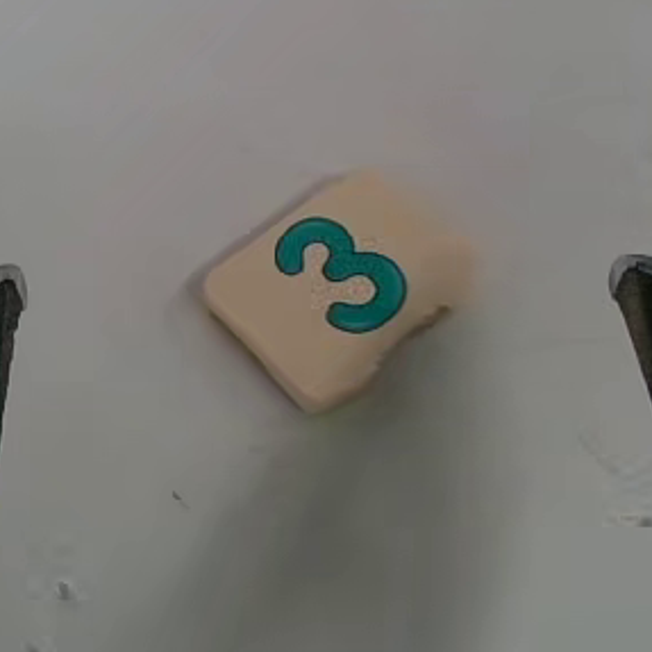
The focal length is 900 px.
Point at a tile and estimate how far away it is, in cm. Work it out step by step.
Location: (335, 285)
Endpoints: (281, 214), (398, 344)
Span in the image = √((398 - 281)² + (344 - 214)²) = 175 px
Real span ≈ 2.6 cm
Distance from the camera = focal length · real span / span in the image = 900 · 2.6 / 175 = 13.4 cm
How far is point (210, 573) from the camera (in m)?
0.108
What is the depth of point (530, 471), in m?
0.117
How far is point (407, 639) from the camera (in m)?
0.105
